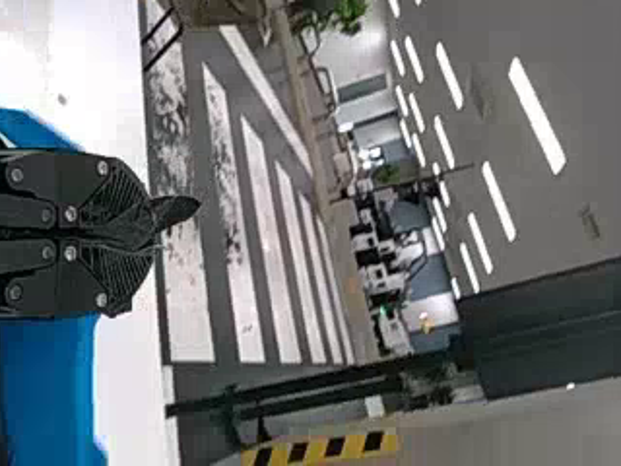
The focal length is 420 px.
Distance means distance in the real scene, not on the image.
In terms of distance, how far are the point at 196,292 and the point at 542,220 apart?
4.321 metres

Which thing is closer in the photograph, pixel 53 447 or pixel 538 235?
pixel 53 447

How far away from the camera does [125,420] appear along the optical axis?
37.1cm

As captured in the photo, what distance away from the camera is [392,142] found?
349.44 inches

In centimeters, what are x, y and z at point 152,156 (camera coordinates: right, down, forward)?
(-79.7, -38.6, 207.0)

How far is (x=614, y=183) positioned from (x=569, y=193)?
80.8cm

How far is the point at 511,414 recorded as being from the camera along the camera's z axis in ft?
6.323

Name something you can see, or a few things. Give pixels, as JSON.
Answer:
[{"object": "black packet", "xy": [177, 210]}]

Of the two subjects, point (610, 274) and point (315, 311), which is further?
point (315, 311)

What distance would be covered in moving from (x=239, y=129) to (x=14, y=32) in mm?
3432

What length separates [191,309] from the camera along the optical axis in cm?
205.3

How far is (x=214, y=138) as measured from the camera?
300.0 cm

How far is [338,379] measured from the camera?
141.2 cm

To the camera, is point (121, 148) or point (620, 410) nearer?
point (121, 148)

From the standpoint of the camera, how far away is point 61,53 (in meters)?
0.425

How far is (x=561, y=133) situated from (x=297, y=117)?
14.016 ft

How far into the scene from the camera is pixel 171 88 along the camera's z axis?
251.5 cm

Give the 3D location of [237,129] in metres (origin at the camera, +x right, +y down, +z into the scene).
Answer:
(-0.635, -0.899, 3.610)
